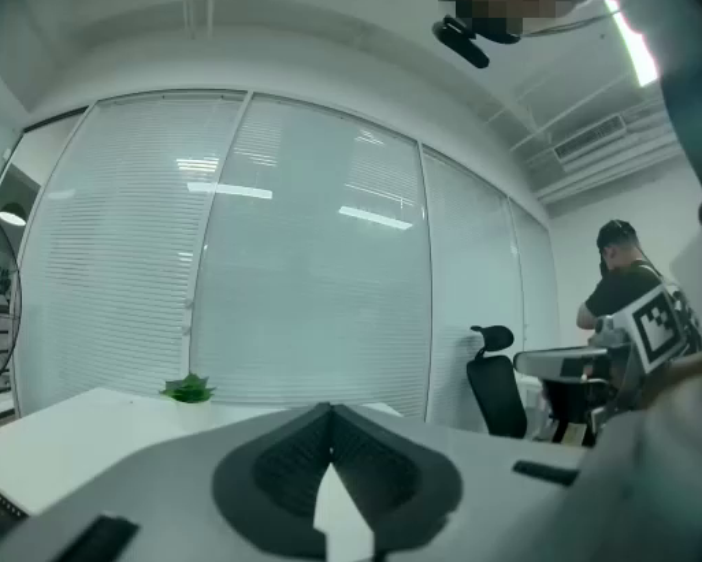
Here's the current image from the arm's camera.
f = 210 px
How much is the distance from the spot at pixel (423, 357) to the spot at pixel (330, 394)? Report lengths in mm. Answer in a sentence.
The distance from the spot at pixel (423, 357) to the spot at pixel (330, 394) is 491 mm.
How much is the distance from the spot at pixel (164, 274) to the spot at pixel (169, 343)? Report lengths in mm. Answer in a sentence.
The distance from the spot at pixel (164, 274) to the spot at pixel (169, 343) is 258 mm.
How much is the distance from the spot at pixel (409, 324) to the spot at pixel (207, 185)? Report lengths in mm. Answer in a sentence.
The distance from the spot at pixel (409, 324) to the spot at pixel (207, 185) is 1078 mm.
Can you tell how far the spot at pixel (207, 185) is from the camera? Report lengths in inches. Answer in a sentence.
From the viewpoint of this photo, the spot at pixel (207, 185) is 27.6 in away.
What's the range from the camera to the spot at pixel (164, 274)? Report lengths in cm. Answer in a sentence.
From where the picture was taken, the spot at pixel (164, 274) is about 59.3 cm away.
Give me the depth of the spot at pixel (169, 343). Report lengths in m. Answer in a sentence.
The spot at pixel (169, 343) has a depth from the camera of 0.558 m.
